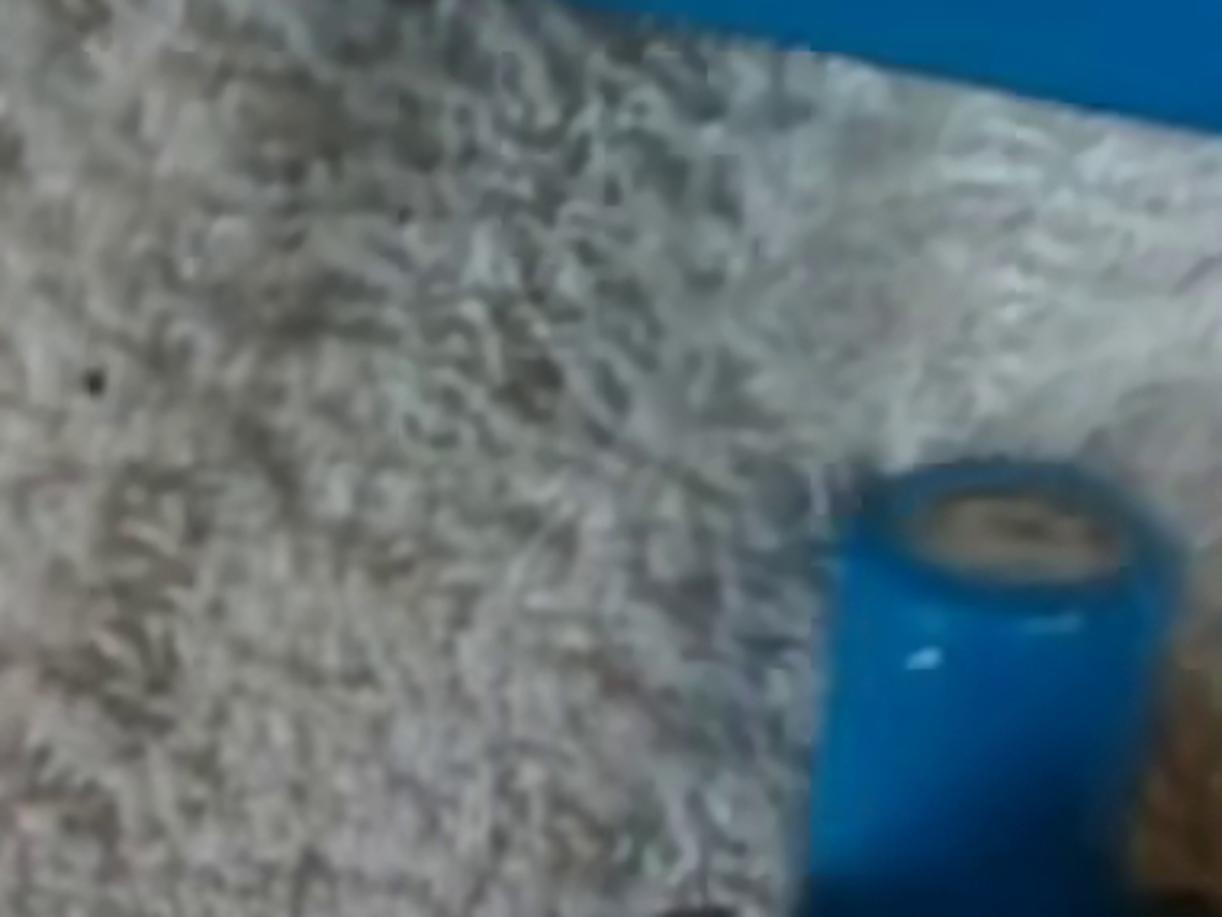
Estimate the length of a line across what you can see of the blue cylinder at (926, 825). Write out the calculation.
True span ≈ 1.3 cm
Edges: (812, 812), (1122, 849)
Span in the image = √((1122 − 812)² + (849 − 812)²) = 312 px
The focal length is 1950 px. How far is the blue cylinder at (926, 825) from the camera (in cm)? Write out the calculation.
Depth = focal length × true span / span in the image = 1950 × 1.3 / 312 = 8.1 cm
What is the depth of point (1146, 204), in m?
0.10
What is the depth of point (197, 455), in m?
0.10
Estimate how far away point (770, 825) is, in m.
0.12
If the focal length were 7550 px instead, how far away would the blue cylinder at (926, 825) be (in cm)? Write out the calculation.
Depth = focal length × true span / span in the image = 7550 × 1.3 / 312 = 31.5 cm
